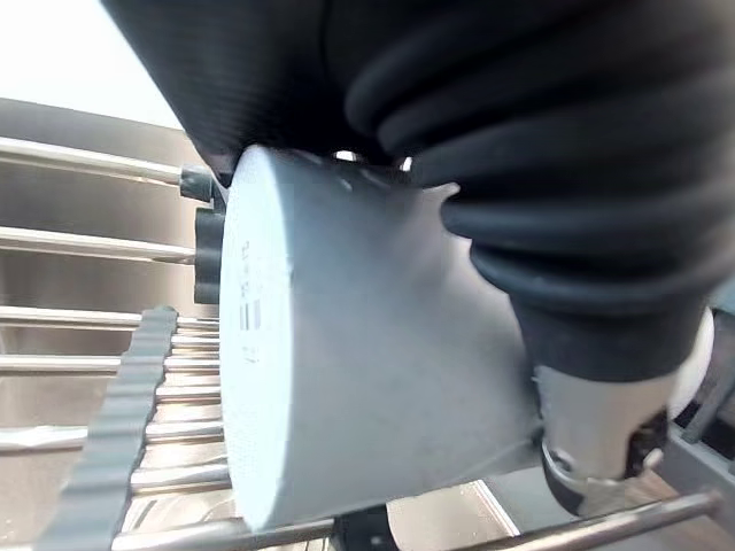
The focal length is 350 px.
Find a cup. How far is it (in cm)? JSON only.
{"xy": [346, 367], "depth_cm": 6.4}
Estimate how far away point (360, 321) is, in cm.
6.6
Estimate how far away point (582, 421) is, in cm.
7.1
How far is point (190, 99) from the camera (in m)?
0.069
